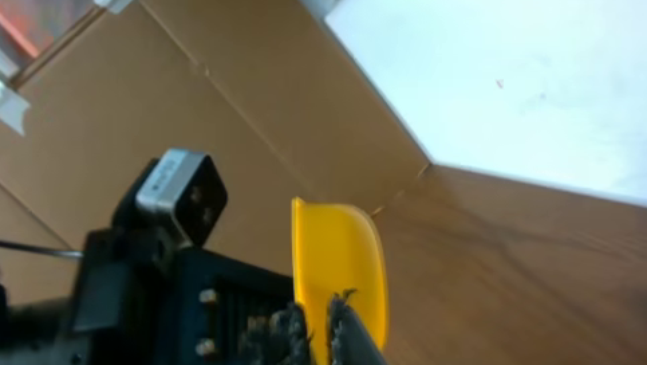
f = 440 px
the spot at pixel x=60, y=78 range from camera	686 millimetres
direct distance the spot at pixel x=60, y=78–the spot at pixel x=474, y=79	629 millimetres
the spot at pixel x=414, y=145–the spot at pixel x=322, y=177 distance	191 millimetres
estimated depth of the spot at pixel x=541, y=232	513 millimetres
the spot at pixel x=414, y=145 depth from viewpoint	847 millimetres
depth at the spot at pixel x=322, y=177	815 millimetres
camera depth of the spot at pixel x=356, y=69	797 millimetres
